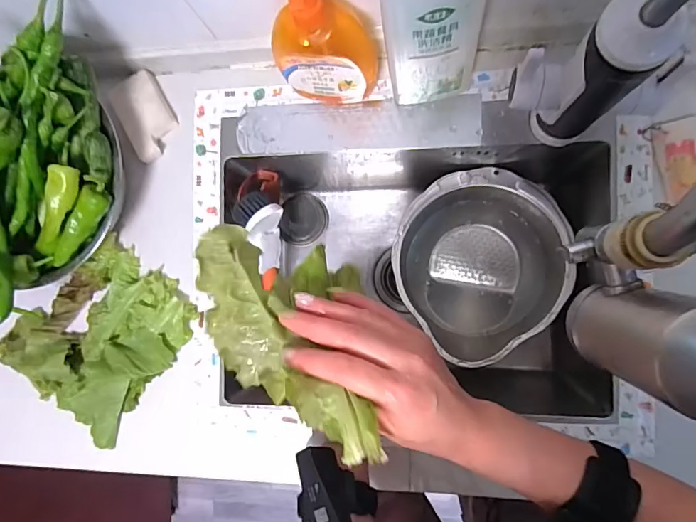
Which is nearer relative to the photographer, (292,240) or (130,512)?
(292,240)

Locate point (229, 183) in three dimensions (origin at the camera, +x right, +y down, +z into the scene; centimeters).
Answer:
(-15.0, -9.9, 58.9)

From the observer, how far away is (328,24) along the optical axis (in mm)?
446

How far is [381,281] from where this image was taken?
2.418ft

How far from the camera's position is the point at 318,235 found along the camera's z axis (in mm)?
750

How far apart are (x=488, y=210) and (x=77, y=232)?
53.1cm

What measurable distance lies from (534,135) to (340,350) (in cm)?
36.5

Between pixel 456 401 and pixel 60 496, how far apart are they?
948 millimetres

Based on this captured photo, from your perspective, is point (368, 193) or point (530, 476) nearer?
point (530, 476)

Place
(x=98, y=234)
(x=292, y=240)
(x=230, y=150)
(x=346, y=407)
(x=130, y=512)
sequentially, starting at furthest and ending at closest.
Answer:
(x=130, y=512)
(x=292, y=240)
(x=230, y=150)
(x=98, y=234)
(x=346, y=407)

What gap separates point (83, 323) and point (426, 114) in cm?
53.8

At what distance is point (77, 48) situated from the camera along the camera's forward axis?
540 millimetres

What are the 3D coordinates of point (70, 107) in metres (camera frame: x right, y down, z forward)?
(-0.280, -0.155, 0.469)

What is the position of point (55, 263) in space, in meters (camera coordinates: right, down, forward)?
(-0.334, 0.003, 0.528)

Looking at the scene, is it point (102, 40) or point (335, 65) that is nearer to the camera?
point (335, 65)

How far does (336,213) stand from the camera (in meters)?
0.75

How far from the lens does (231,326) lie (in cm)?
32.1

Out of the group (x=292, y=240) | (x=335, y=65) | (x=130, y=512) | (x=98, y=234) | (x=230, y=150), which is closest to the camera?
(x=335, y=65)

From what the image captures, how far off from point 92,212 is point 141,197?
3.52 inches

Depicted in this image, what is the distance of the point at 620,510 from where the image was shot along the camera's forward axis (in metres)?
0.30

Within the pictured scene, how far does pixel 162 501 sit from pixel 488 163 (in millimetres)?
1251

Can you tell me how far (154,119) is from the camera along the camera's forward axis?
0.58 metres

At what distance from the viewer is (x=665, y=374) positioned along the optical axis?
8.43 inches
